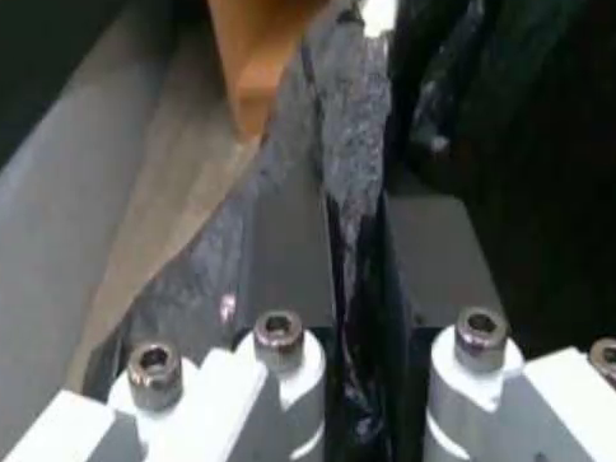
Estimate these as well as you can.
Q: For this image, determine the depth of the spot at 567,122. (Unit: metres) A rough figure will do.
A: 0.19 metres or so.
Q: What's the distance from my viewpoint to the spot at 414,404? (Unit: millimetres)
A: 99 millimetres, roughly.
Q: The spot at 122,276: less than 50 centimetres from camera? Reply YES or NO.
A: NO
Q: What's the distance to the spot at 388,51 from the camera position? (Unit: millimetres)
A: Roughly 118 millimetres.
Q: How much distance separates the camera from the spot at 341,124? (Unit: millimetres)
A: Its depth is about 116 millimetres.
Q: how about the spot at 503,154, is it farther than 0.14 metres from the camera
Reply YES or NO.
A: YES
